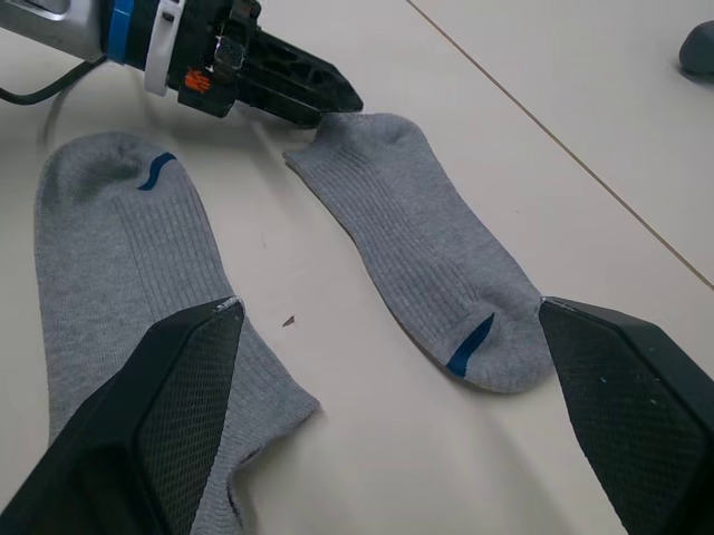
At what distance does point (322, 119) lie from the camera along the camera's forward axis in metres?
0.27

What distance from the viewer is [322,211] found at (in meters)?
0.24

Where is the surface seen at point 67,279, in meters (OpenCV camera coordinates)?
(-0.130, 0.006, 0.194)

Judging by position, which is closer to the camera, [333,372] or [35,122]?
[333,372]

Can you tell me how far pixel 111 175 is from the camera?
0.759 feet

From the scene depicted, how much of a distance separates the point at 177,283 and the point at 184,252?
0.02 metres

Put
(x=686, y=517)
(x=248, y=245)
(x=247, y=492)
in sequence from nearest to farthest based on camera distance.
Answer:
1. (x=686, y=517)
2. (x=247, y=492)
3. (x=248, y=245)

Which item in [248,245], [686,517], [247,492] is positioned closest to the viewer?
[686,517]

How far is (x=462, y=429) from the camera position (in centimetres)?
18.5

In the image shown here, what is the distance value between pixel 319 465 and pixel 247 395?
1.56 inches

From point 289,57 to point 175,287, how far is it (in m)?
0.14

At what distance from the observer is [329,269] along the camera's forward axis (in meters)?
0.22

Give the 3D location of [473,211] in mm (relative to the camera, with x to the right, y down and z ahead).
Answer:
(69, -32, 257)

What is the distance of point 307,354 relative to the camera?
195 mm

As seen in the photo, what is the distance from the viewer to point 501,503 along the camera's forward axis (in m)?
0.17

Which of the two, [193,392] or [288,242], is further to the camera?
[288,242]

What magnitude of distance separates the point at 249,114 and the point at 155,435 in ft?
0.83

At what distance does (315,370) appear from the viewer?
0.626ft

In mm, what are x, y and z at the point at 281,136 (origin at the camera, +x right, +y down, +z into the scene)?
(-46, -80, 271)

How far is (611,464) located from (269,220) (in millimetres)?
193

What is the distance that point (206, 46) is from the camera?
8.84 inches

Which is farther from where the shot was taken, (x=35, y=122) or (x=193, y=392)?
(x=35, y=122)

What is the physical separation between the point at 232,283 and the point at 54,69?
19.7 cm
